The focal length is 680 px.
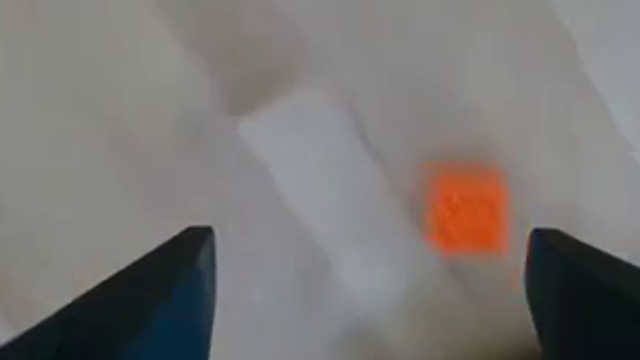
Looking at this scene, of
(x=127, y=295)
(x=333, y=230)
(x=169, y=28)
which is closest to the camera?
(x=127, y=295)

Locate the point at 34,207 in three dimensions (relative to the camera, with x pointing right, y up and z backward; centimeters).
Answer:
(-13.8, -1.3, -32.7)

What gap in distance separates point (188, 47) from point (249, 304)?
12.8cm

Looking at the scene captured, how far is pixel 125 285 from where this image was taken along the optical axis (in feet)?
0.268

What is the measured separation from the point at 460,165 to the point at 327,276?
83mm

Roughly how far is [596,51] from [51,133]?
9.64 inches

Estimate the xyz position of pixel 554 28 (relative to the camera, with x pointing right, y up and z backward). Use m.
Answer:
(0.098, 0.064, -0.284)

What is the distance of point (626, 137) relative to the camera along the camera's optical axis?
0.299 meters

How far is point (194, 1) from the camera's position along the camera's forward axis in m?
0.288

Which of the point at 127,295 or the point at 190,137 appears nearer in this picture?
the point at 127,295

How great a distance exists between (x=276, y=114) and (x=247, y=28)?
0.040 meters

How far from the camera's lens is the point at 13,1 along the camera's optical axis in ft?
0.960

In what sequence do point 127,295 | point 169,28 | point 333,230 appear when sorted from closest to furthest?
point 127,295 < point 169,28 < point 333,230

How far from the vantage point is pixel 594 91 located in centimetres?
29.2

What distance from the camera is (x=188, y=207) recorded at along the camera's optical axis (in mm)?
322

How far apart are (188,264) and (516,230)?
253 millimetres

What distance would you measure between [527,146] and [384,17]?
0.085 m

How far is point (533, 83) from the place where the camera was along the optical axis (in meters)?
0.293

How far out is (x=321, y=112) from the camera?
30.2 centimetres

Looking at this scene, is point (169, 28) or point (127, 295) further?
point (169, 28)

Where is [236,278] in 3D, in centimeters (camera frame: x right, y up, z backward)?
(-4.1, -4.8, -33.4)

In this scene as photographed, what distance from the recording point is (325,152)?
0.309m
